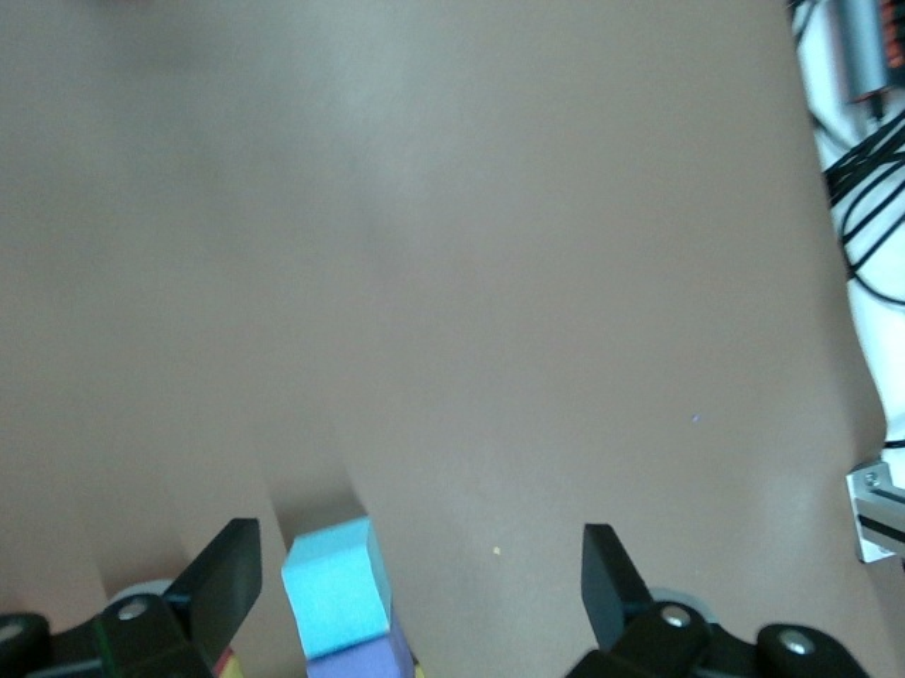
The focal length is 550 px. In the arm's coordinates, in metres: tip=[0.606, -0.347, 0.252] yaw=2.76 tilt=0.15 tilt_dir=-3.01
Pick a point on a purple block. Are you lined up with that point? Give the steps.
Purple block: at (385, 657)
Spot straight below the gripper: (401, 422)
Gap right in the image: about -0.016 m
Gap up in the image: about -0.143 m
Image right, in the arm's axes = (cos(yaw), sin(yaw)) = (cos(2.76), sin(2.76)) = (-0.928, 0.372)
Image up, in the arm's axes = (-sin(yaw), cos(yaw)) = (-0.372, -0.928)
Move = gap right * image right + gap up * image up = -0.016 * (-0.928, 0.372) + (-0.143) * (-0.372, -0.928) = (0.068, 0.127) m
Goal = tip + move = (0.606, -0.347) + (0.068, 0.127) = (0.674, -0.220) m
Length of the move = sqrt(0.068^2 + 0.127^2) = 0.144 m
Lined up (within 0.02 m)? 0.144 >= 0.02, so no
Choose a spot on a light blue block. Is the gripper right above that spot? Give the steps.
Light blue block: at (334, 572)
Spot straight below the gripper: (401, 422)
Gap right in the image: about -0.048 m
Gap up in the image: about -0.088 m
Image right, in the arm's axes = (cos(yaw), sin(yaw)) = (cos(2.76), sin(2.76)) = (-0.928, 0.372)
Image up, in the arm's axes = (-sin(yaw), cos(yaw)) = (-0.372, -0.928)
Move = gap right * image right + gap up * image up = -0.048 * (-0.928, 0.372) + (-0.088) * (-0.372, -0.928) = (0.077, 0.064) m
Goal = tip + move = (0.606, -0.347) + (0.077, 0.064) = (0.683, -0.283) m
Length of the move = sqrt(0.077^2 + 0.064^2) = 0.100 m
Lined up (within 0.02 m)? 0.100 >= 0.02, so no
